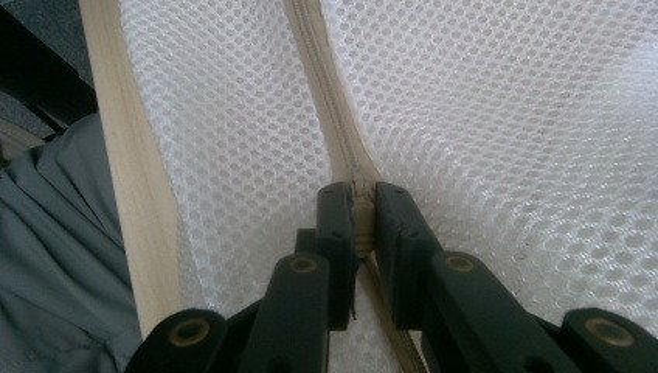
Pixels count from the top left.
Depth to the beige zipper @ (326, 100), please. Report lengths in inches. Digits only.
4.0
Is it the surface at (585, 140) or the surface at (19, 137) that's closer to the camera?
surface at (585, 140)
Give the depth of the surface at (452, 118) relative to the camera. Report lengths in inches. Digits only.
4.0
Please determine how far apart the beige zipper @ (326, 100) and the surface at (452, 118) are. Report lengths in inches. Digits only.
1.5
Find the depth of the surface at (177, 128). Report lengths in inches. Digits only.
3.8
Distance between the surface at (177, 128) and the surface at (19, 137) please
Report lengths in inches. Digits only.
12.1
